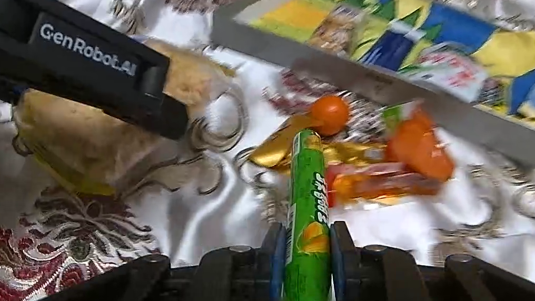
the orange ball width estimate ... 2.9 centimetres
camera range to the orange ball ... 29.9 centimetres
